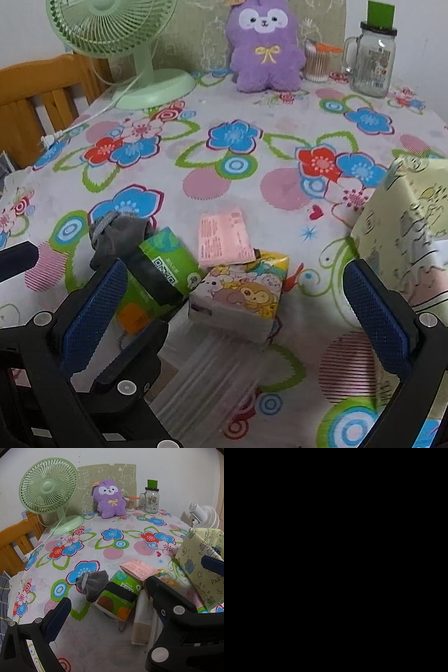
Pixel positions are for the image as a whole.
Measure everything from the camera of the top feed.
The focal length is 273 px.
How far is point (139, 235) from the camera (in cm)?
21.0
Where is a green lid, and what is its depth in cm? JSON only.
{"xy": [381, 15], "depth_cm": 36.3}
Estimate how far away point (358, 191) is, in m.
0.28
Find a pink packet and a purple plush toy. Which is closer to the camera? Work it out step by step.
Pink packet: at (225, 242), depth: about 19.9 cm
Purple plush toy: at (265, 46), depth: about 43.8 cm
Depths: 19.9 < 43.8
Answer: pink packet
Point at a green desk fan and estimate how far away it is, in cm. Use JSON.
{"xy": [114, 28], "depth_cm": 33.1}
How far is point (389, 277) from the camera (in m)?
0.14
